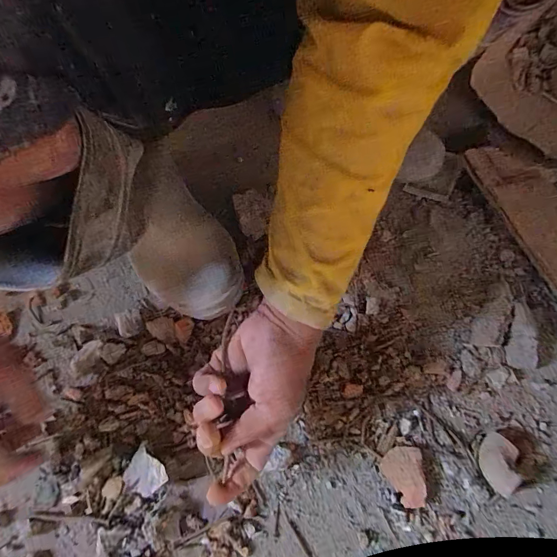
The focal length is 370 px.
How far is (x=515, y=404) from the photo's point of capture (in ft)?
1.239

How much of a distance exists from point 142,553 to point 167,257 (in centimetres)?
27.2

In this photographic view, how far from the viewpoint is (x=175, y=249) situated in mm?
384

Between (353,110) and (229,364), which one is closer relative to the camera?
(353,110)

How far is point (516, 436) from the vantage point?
36.5 centimetres

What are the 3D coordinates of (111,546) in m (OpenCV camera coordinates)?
(-0.147, 0.235, 0.321)

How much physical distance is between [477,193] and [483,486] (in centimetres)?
33.3

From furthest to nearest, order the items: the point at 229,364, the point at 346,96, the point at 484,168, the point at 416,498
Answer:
the point at 484,168 → the point at 416,498 → the point at 229,364 → the point at 346,96

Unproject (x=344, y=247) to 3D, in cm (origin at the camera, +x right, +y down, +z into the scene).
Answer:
(4.9, -2.3, 27.1)

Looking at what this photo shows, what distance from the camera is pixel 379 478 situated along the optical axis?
1.148 ft

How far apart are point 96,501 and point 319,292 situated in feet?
0.933

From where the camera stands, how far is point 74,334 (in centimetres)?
40.1

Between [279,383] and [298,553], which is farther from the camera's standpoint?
[298,553]

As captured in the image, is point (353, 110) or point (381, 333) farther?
point (381, 333)

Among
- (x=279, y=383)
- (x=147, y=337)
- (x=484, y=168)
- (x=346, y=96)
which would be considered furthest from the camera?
(x=484, y=168)

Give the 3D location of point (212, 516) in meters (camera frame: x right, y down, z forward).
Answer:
(-0.061, 0.221, 0.339)

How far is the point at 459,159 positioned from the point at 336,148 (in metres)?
0.315

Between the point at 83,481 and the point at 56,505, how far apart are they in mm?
30

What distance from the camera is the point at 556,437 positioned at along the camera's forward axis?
36.7 cm

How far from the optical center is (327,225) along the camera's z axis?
0.860 feet

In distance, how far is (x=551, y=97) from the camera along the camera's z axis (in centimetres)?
57.7

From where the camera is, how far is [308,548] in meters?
0.328

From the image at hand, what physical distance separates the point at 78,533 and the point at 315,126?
398mm
